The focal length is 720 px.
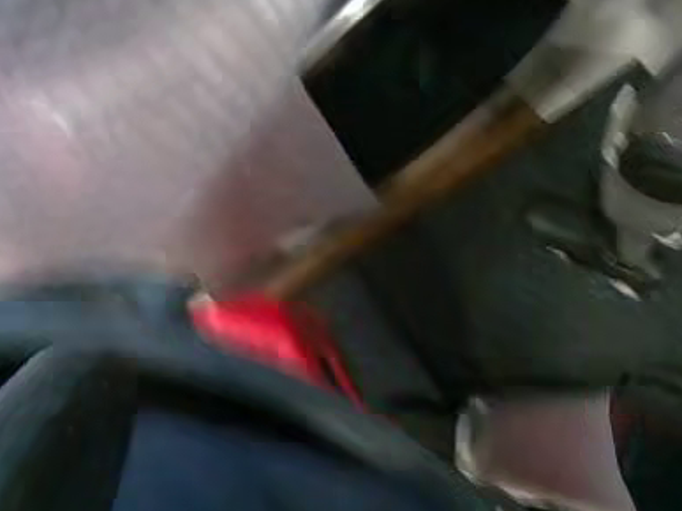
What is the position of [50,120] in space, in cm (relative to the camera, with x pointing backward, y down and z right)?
(-21.9, -4.2, -9.0)

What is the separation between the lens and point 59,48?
206 mm

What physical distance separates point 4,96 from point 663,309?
815mm

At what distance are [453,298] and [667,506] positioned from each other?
0.783 m

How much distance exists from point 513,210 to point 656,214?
25.8 cm

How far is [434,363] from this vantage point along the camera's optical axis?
2.779 feet

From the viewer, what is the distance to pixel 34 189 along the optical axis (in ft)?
0.793

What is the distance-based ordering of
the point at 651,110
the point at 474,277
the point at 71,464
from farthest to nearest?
1. the point at 474,277
2. the point at 651,110
3. the point at 71,464

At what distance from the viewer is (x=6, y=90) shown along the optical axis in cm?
20.6

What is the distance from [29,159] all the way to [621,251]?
741 millimetres

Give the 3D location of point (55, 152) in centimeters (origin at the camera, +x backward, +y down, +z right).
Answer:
(-23.0, -3.4, -9.3)

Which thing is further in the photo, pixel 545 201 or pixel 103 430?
pixel 545 201

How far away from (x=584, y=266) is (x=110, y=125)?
2.388ft

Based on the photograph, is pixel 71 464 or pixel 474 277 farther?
pixel 474 277

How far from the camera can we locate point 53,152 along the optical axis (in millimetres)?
230

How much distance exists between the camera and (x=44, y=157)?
0.231m

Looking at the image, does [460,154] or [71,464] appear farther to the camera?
[460,154]

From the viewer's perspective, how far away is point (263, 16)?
0.873ft

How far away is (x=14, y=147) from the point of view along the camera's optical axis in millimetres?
223

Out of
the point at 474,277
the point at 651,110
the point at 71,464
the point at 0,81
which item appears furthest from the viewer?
the point at 474,277

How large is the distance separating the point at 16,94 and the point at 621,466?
0.617 ft

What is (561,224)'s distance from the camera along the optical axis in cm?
87.6

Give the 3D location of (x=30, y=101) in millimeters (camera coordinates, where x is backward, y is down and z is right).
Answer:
(-211, -46, -93)
